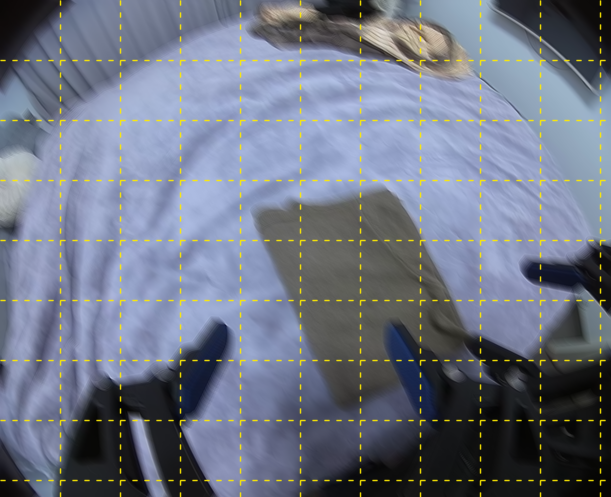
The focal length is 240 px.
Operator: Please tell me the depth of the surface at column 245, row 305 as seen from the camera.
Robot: By my estimate, the surface at column 245, row 305 is 326 millimeters from the camera.
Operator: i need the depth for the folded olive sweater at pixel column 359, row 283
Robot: The camera sees the folded olive sweater at pixel column 359, row 283 at a depth of 293 millimeters.
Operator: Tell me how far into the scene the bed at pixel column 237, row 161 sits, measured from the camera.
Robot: Looking through the camera, the bed at pixel column 237, row 161 is about 399 millimeters away.
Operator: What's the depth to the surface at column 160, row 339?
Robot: The surface at column 160, row 339 has a depth from the camera of 317 millimeters.
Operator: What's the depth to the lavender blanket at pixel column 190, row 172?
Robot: The distance from the camera to the lavender blanket at pixel column 190, row 172 comes out to 414 millimeters.
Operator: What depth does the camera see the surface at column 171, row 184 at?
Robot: The camera sees the surface at column 171, row 184 at a depth of 405 millimeters.
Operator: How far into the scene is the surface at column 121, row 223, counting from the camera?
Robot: The distance from the camera to the surface at column 121, row 223 is 393 millimeters.
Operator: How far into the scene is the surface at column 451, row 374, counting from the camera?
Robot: Seen from the camera, the surface at column 451, row 374 lies at a depth of 68 millimeters.
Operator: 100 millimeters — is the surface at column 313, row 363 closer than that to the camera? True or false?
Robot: false
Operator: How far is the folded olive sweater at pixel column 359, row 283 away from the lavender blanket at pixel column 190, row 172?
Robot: The vector from the folded olive sweater at pixel column 359, row 283 to the lavender blanket at pixel column 190, row 172 has a length of 387 millimeters.
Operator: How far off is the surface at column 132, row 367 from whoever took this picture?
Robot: By my estimate, the surface at column 132, row 367 is 298 millimeters from the camera.
